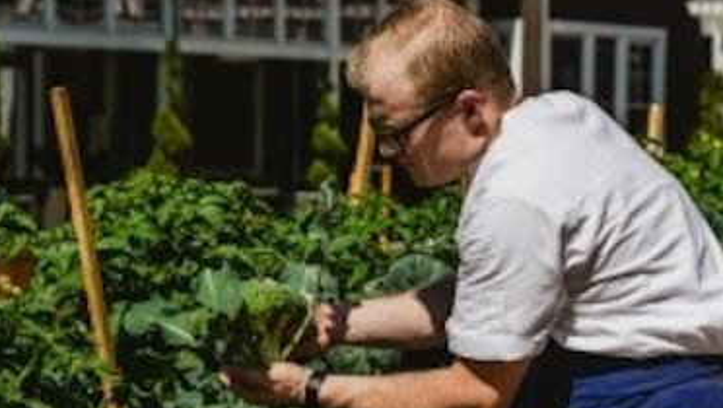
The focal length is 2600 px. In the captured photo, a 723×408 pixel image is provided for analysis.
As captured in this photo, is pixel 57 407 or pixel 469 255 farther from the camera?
pixel 57 407

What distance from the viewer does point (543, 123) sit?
427 cm

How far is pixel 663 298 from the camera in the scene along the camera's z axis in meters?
4.33

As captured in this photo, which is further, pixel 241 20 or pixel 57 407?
pixel 241 20

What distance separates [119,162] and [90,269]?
26.0m

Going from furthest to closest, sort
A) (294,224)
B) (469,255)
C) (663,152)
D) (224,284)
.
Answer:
(663,152) → (294,224) → (224,284) → (469,255)

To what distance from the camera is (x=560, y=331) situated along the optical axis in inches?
173

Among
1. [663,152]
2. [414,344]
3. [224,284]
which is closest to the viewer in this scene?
[414,344]

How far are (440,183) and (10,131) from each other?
25.7 meters

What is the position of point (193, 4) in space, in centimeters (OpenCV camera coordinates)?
(-205, -243, 3157)

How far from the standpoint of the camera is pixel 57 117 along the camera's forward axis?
7.29m

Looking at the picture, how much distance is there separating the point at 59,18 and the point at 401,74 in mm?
25954

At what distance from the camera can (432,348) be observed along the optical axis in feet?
18.3

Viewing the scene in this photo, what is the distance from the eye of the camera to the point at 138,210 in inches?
278

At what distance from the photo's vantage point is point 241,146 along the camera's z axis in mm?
34581

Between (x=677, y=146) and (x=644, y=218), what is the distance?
38007 millimetres

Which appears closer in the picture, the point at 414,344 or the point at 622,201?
the point at 622,201

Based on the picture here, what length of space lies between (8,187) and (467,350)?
71.7ft

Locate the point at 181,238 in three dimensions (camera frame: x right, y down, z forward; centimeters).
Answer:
(-48, 9, 689)

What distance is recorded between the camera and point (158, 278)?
22.0 ft

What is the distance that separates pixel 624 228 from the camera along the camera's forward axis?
4.25 meters

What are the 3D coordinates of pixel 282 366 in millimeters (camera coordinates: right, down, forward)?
(-141, 291, 4670)

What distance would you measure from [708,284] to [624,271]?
0.18 m
